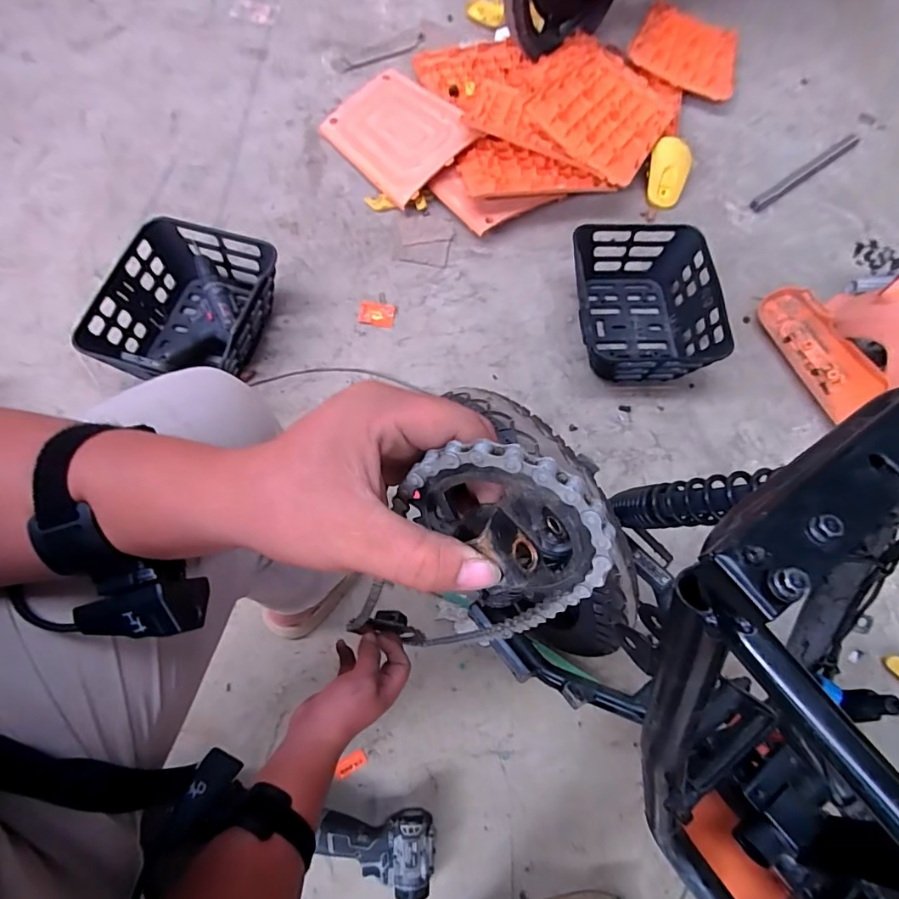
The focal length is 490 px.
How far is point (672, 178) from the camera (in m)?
1.094
